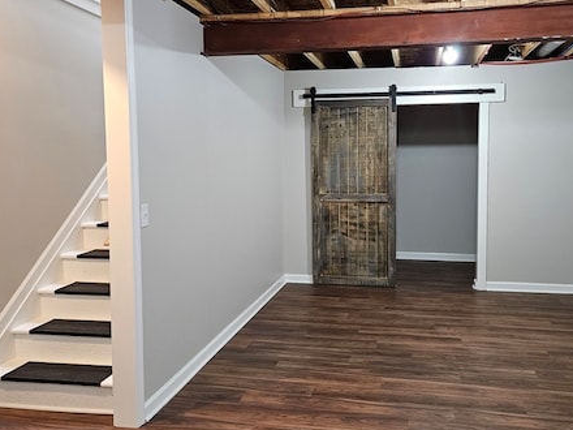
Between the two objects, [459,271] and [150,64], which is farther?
[459,271]

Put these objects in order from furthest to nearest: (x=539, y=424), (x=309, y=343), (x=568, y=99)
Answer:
(x=568, y=99) > (x=309, y=343) > (x=539, y=424)

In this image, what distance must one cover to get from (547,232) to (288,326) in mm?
2900

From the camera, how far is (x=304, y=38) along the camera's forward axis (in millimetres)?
3301

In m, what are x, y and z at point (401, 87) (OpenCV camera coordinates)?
(1.25, -1.37, 4.90)

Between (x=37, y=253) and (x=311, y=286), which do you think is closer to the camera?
(x=37, y=253)

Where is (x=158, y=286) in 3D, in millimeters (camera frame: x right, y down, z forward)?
(-733, 407, 2770)

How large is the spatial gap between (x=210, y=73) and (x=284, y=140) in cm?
201

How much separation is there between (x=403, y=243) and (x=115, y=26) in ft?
16.9

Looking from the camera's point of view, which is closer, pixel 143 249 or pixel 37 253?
pixel 143 249

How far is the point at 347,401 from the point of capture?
277 centimetres

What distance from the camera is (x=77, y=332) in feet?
9.87

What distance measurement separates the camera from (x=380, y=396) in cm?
281

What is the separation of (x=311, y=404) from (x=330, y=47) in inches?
93.2

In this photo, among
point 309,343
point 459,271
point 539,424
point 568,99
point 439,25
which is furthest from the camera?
point 459,271

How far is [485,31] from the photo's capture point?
299 cm

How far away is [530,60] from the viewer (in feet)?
14.6

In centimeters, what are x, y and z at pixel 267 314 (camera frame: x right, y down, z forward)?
(-17, 93, 441)

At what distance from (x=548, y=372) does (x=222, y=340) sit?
233 centimetres

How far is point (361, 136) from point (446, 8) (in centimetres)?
213

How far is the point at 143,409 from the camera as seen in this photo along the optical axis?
8.67 feet

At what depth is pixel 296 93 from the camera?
5.20 meters

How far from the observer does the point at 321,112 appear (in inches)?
202
